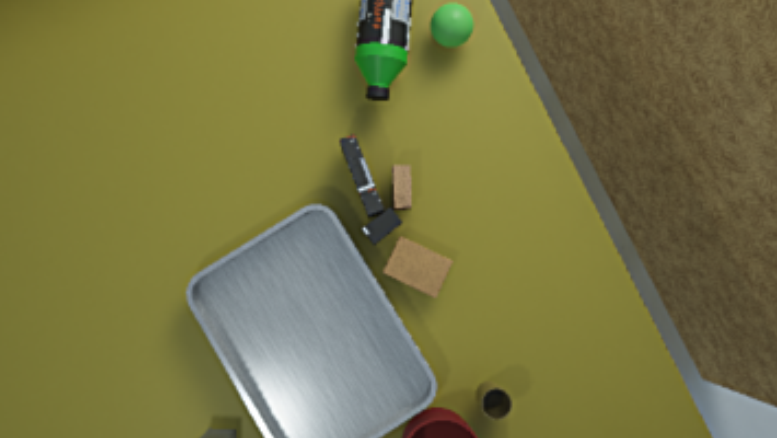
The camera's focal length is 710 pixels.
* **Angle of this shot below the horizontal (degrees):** 87
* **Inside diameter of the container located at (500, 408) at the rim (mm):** 34
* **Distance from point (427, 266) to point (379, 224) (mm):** 90
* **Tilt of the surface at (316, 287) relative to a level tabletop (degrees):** 0
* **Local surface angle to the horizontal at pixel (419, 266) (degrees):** 0
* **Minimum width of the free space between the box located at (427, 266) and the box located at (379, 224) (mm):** 11
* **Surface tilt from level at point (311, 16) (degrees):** 0
